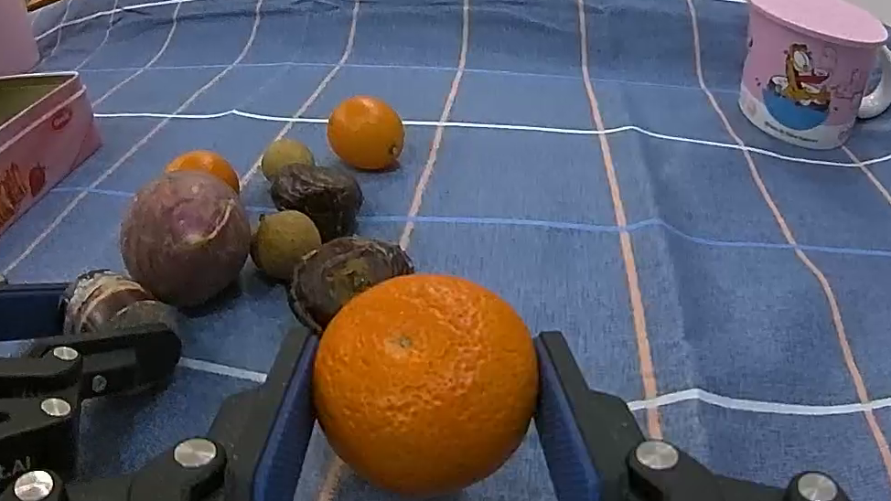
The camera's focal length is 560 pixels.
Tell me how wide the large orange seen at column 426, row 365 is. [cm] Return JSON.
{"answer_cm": 4.3}

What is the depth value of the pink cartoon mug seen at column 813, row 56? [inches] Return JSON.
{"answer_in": 10.4}

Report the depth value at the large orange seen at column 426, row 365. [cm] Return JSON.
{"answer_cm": 9.7}

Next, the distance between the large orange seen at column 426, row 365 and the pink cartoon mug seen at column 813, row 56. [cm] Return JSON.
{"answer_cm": 30.5}

